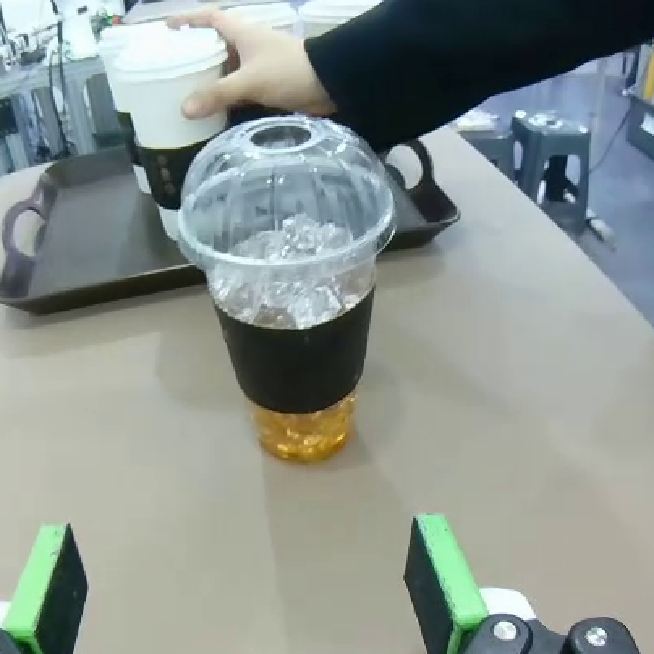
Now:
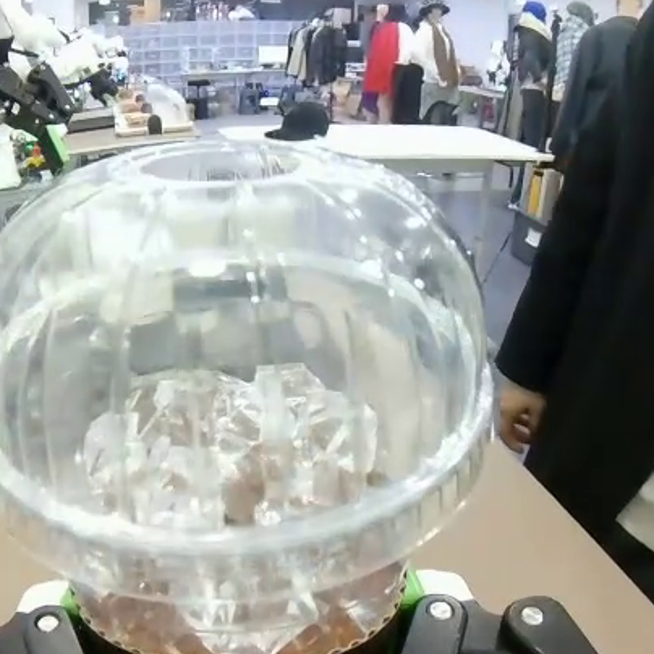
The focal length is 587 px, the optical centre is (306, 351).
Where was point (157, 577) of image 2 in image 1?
moved
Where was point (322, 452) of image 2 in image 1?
moved
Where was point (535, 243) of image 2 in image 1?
[652, 131]
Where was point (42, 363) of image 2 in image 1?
moved
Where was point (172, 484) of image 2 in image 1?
moved
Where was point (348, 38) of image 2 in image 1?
out of view
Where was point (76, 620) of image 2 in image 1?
on the gripper
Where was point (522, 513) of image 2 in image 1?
out of view
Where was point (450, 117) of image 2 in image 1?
out of view
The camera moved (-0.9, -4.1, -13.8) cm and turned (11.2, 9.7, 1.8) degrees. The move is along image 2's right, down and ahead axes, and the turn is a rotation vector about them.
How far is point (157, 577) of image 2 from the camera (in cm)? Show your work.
Match in image 1: it moved, so can't triangulate
Depth by eye: about 7.7 cm
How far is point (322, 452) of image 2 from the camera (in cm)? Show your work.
Match in image 1: it moved, so can't triangulate
Depth by eye: about 8.2 cm
